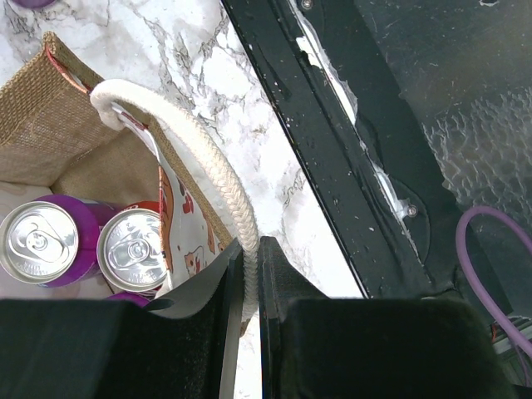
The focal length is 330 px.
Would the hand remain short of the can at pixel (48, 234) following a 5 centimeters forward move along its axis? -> nope
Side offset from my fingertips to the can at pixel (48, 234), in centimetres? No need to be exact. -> left 14 centimeters
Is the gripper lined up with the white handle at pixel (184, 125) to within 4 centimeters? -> nope
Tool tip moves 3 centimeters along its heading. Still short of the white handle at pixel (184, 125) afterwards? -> nope
